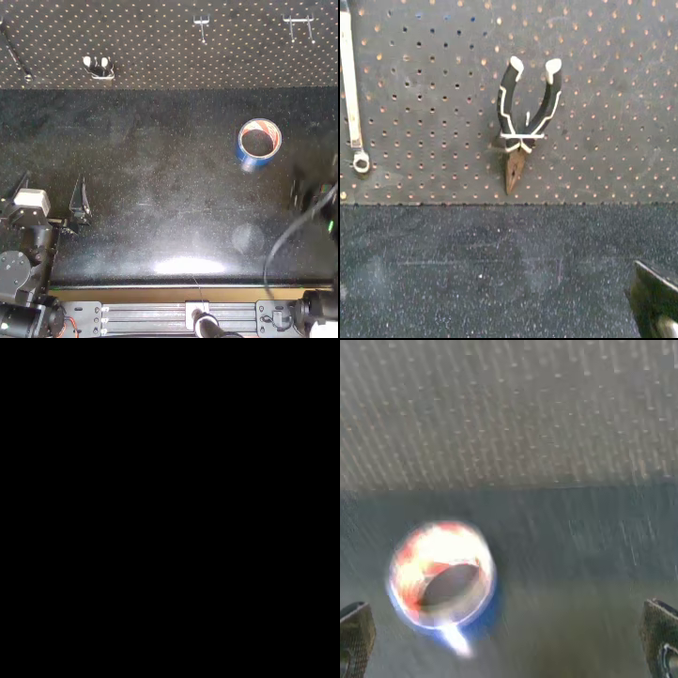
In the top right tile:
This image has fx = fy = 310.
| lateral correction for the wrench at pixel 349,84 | Left. |
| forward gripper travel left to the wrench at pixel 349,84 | 23 centimeters. |
